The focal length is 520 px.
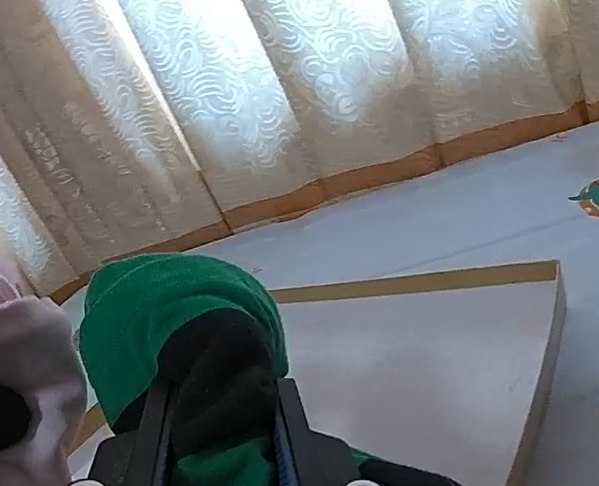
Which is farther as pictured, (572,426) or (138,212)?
(138,212)

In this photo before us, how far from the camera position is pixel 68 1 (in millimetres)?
582

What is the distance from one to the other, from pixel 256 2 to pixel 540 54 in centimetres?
33.1

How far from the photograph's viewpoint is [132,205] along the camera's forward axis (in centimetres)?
75.4

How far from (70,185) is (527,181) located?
0.66 meters

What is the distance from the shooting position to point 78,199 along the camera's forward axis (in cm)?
76.5

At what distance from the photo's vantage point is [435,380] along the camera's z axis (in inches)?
10.70

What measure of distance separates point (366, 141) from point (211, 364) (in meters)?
0.55

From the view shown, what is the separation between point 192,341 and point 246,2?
0.54m

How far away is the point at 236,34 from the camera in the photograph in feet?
1.90

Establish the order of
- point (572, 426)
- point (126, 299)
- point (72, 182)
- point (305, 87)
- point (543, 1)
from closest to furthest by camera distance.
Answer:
point (126, 299)
point (572, 426)
point (543, 1)
point (305, 87)
point (72, 182)

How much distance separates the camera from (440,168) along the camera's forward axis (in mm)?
607

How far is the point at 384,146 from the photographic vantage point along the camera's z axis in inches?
24.25

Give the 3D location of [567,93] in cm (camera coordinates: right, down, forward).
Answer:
(31.9, -17.2, 51.9)

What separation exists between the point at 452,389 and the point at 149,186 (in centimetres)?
58.1

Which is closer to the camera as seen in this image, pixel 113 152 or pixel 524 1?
pixel 524 1

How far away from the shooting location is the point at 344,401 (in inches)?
11.46

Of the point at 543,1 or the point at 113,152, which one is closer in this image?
the point at 543,1

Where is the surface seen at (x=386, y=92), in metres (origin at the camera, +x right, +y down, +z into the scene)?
(0.106, -0.177, 0.578)

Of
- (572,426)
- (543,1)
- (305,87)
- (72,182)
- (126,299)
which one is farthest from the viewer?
(72,182)

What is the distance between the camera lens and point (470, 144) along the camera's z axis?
1.908 feet

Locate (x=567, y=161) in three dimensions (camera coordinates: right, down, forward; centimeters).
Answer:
(27.4, -8.2, 46.0)

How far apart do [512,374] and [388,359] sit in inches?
3.37
